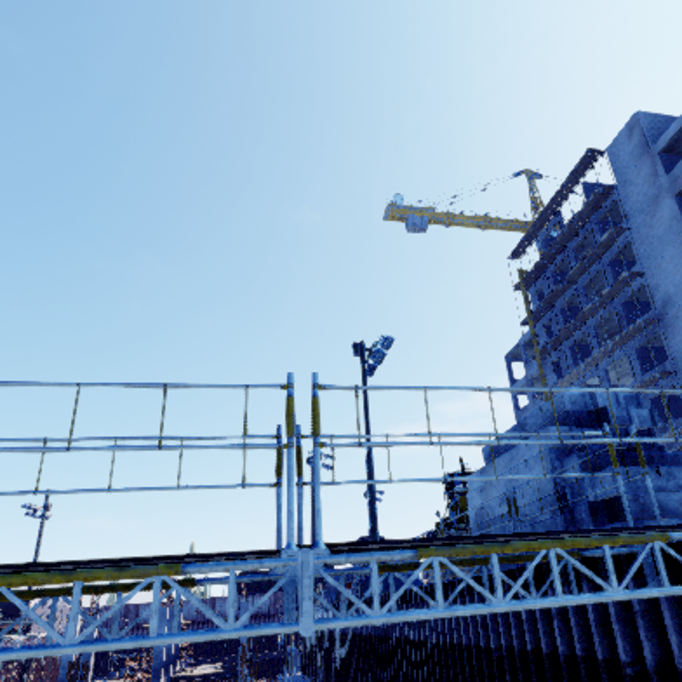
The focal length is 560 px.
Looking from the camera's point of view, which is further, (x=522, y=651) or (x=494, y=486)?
(x=494, y=486)

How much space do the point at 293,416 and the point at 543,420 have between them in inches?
308

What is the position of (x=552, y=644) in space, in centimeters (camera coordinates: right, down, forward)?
(322, 458, 813)

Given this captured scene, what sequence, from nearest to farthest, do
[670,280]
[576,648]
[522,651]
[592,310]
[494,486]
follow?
[576,648] → [522,651] → [494,486] → [670,280] → [592,310]

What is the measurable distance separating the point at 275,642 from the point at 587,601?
217 feet

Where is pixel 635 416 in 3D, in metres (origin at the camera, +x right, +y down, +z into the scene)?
(5.65, 1.45, 10.10)

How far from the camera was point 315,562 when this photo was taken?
412cm

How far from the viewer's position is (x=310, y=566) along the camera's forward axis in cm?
409

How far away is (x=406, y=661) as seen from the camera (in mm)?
15412

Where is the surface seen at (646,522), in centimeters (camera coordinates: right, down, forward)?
(429, 254, 739)

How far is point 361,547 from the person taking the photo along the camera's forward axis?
4391mm

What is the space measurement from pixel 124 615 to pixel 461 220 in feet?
207

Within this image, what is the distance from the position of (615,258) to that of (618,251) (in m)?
1.86

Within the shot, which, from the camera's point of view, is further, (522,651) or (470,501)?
(470,501)

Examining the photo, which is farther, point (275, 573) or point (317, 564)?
point (275, 573)

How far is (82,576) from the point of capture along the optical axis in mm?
3877

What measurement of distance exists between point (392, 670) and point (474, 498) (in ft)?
24.8

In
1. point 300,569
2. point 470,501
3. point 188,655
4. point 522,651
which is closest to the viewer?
point 300,569

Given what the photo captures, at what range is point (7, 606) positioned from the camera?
166 feet

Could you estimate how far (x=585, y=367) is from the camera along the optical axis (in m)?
43.5

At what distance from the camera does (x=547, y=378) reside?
52717mm

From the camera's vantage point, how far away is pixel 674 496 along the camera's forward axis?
7.66 m

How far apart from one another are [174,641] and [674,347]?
1593 inches
